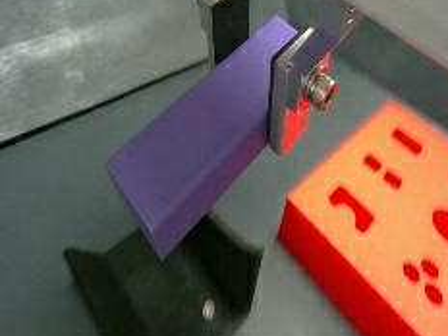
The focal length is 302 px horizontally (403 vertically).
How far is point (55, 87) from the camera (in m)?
0.37
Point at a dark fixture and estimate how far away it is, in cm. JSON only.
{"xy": [167, 294], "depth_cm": 26.5}
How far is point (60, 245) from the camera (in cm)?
28.4
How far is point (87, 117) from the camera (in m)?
0.39
